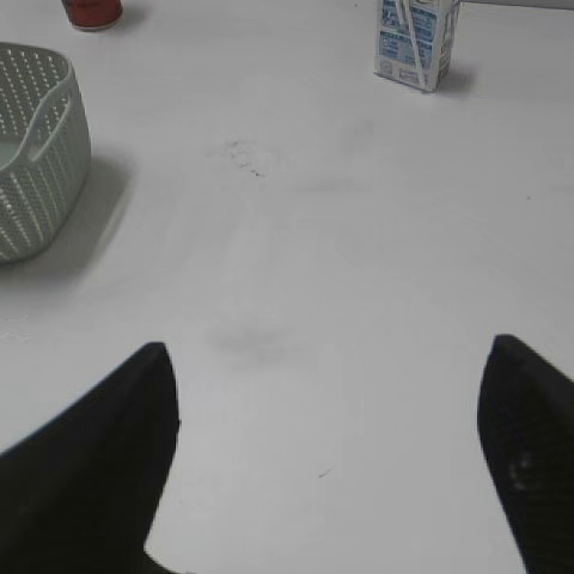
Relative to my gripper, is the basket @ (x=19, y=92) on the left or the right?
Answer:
left
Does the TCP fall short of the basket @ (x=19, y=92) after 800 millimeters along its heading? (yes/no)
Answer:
no
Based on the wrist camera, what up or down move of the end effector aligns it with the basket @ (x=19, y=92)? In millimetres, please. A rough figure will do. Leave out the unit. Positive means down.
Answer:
-6
